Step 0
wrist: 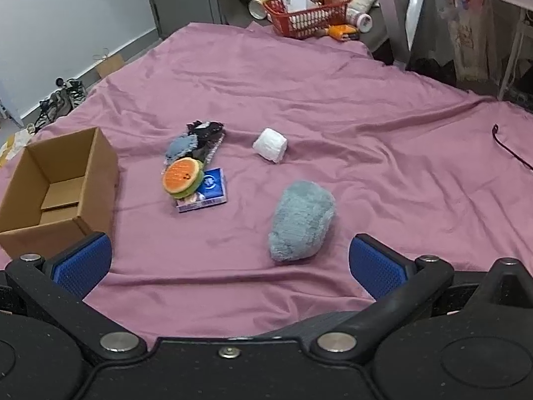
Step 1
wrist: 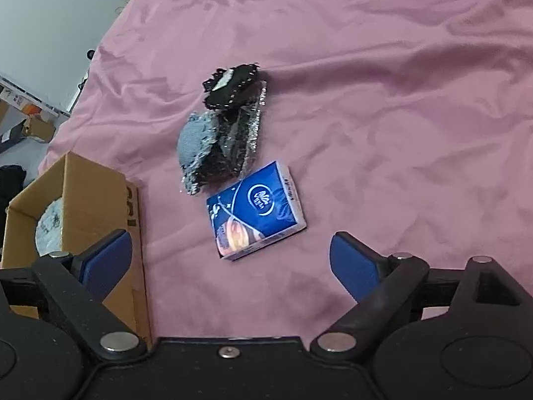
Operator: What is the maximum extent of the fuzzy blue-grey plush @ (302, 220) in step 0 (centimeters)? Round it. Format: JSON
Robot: {"answer_cm": 10}
